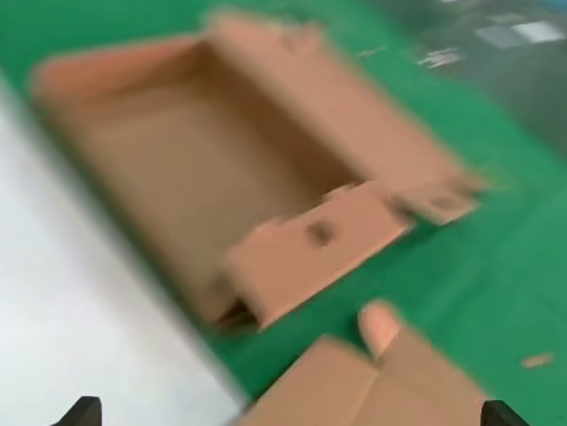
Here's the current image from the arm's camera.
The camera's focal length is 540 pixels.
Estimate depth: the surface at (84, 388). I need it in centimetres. 29.1 cm.
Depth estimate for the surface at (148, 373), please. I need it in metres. 0.313 m.
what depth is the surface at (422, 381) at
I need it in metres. 0.397 m.
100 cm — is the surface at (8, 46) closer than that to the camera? Yes.
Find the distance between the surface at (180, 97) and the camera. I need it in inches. 20.1 in.
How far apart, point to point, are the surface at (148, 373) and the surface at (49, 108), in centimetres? 23.0 cm.
